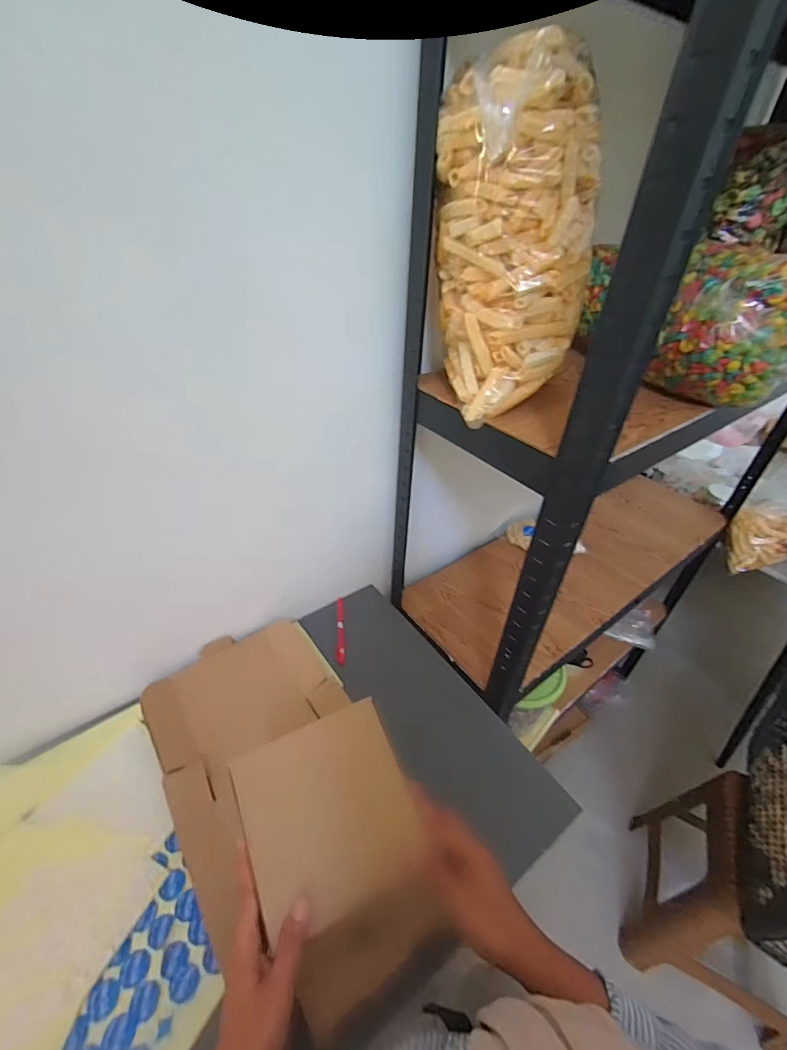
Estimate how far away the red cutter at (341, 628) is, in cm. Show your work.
Opposite edges: (340, 598), (340, 666)
Real span parallel to the image plane ≈ 12.2 cm
Span in pixels = 666 − 598 = 68 px
Focal length ≈ 440 px
Distance = focal length × real span / span in pixels = 440 × 12.2 / 68 = 78.9 cm
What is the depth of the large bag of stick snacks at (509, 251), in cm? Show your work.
Opposite edges: (519, 32), (516, 406)
Real span parallel to the image plane ≈ 40.7 cm
Span in pixels = √((519 − 516)² + (406 − 32)²) = 374 px
Distance = focal length × real span / span in pixels = 440 × 40.7 / 374 = 47.9 cm
